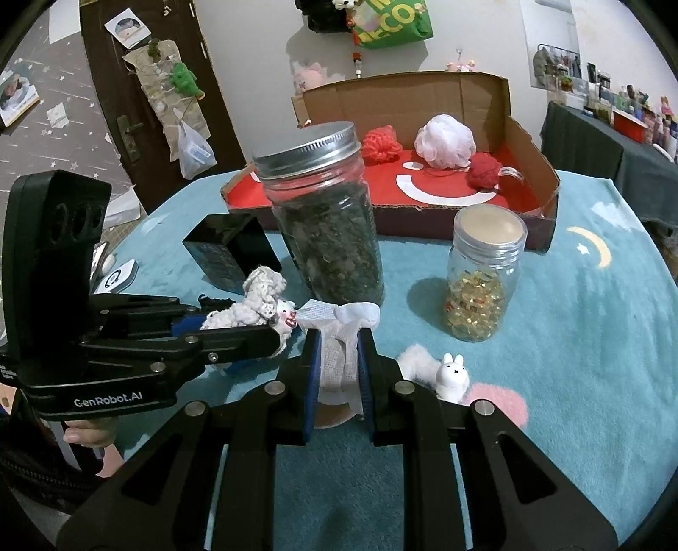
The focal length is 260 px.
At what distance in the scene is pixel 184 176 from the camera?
3.927 feet

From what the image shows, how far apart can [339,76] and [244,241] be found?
1268 millimetres

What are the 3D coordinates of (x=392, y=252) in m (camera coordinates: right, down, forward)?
(0.050, -0.016, 0.232)

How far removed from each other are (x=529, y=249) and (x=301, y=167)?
209 millimetres

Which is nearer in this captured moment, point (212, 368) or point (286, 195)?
point (286, 195)

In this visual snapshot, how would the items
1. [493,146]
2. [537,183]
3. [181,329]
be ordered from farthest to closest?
[493,146] → [537,183] → [181,329]

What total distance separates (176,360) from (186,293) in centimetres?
19.0

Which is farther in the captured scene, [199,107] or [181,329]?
[199,107]

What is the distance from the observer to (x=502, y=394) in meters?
0.12

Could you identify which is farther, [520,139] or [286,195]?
[520,139]

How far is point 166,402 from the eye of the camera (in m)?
0.08

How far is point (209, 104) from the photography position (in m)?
1.25

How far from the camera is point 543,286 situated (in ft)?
0.53

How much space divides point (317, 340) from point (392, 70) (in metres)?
1.29

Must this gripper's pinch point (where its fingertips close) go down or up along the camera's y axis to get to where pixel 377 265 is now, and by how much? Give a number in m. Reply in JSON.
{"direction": "up", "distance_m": 0.040}

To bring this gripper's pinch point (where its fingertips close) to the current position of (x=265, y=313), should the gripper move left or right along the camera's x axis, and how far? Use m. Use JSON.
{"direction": "left", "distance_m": 0.040}

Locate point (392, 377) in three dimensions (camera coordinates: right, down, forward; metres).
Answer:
(0.019, 0.037, 0.083)

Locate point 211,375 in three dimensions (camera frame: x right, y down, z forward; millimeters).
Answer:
(-97, 81, 173)

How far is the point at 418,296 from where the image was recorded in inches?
7.43

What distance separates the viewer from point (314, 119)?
0.43 meters

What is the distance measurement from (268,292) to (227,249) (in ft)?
0.21

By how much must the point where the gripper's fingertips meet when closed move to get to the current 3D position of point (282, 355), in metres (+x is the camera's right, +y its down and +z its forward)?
(-0.039, 0.024, 0.047)

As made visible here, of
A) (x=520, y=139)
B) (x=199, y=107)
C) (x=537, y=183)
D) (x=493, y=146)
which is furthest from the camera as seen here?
(x=199, y=107)

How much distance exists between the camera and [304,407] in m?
0.07

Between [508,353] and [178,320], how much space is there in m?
0.21

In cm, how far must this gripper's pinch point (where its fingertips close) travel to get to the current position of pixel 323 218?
6.3

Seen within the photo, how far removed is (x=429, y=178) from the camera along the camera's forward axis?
0.32 metres
